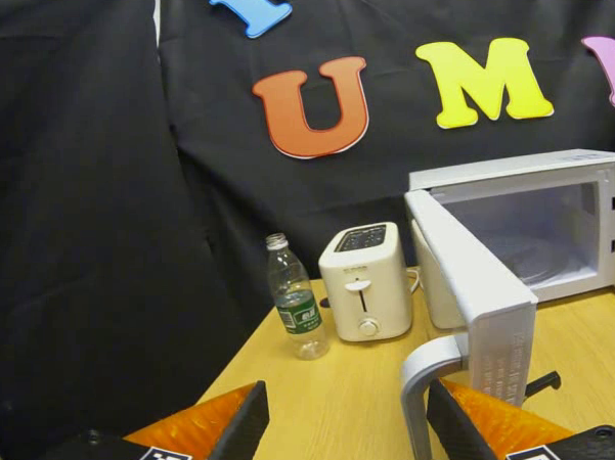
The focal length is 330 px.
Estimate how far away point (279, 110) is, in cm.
75.6
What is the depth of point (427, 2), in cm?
65.4
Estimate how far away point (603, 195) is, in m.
0.36
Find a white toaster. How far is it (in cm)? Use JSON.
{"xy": [364, 272], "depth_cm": 44.1}
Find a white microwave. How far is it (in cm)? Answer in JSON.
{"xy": [560, 209], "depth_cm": 51.9}
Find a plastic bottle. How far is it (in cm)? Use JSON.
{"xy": [288, 275], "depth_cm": 43.2}
